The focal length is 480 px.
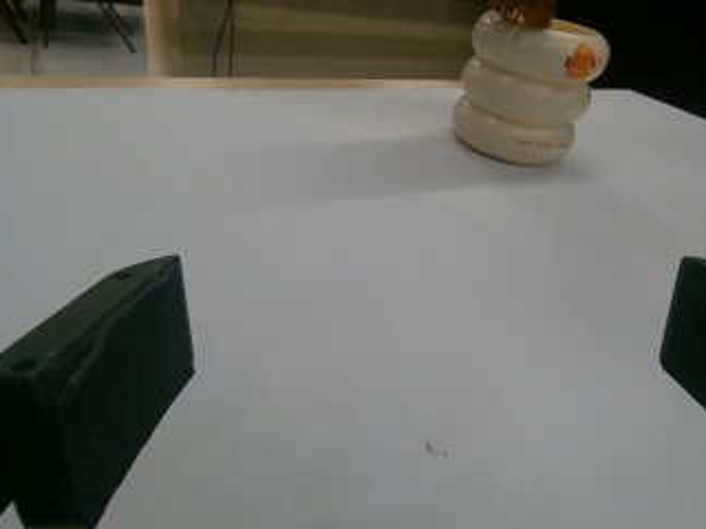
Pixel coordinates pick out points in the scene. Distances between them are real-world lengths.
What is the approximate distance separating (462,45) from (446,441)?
1913 mm

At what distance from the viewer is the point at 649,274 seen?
0.271m

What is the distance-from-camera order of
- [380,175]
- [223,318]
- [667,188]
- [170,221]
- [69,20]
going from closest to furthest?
[223,318], [170,221], [380,175], [667,188], [69,20]

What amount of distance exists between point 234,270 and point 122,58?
305.9 centimetres

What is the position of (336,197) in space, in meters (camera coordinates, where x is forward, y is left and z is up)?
(0.292, 0.010, 0.041)

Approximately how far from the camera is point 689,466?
165 mm

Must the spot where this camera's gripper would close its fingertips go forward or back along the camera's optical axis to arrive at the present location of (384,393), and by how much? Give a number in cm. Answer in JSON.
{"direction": "forward", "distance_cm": 6.1}

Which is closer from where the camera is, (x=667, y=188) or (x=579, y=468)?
(x=579, y=468)

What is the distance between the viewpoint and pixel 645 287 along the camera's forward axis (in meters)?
0.258

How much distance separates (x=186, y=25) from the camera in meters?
1.429

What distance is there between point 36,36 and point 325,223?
3.445 meters

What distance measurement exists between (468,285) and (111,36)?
139.88 inches

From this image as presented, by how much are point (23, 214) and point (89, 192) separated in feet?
0.109

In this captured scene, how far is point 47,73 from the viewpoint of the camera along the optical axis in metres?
2.412

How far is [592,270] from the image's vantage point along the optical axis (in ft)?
0.874

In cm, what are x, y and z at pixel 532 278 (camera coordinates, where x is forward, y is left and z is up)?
(24.9, -9.5, -0.8)

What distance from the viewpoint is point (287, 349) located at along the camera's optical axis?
0.185m

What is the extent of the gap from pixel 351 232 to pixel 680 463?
177mm

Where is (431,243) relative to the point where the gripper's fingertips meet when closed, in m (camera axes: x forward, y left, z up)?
(0.150, -0.028, 0.019)

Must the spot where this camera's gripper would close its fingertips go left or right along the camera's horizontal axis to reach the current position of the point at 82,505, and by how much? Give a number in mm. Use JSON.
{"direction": "left", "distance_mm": 49}

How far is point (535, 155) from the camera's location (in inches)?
14.51

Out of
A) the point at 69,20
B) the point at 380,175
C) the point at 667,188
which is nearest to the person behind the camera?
the point at 380,175

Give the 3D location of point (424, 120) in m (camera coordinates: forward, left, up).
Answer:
(0.438, -0.066, 0.133)

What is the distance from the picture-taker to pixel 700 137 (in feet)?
1.743

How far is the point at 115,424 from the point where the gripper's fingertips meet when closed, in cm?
6.7

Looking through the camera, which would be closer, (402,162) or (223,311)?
(223,311)

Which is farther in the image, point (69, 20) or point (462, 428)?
point (69, 20)
